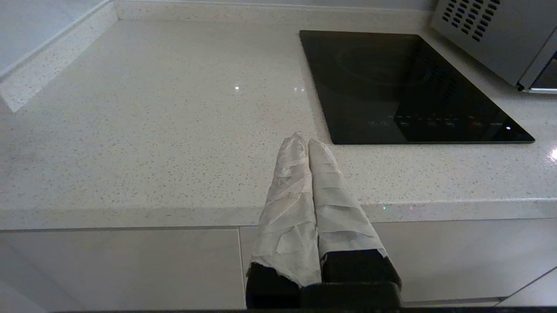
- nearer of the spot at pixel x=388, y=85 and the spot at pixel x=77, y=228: the spot at pixel x=77, y=228
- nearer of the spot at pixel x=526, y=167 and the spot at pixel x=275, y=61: the spot at pixel x=526, y=167
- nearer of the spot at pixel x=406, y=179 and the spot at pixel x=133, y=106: the spot at pixel x=406, y=179
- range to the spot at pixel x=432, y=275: 43.2 centimetres
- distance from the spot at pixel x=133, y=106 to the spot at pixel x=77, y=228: 20.8 centimetres
